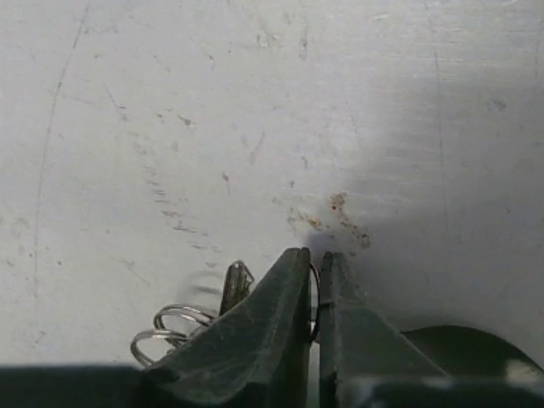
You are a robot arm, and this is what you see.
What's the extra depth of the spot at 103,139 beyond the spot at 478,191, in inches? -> About 1.6 inches
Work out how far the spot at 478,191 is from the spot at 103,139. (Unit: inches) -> About 4.0 inches
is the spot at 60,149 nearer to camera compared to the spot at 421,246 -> No
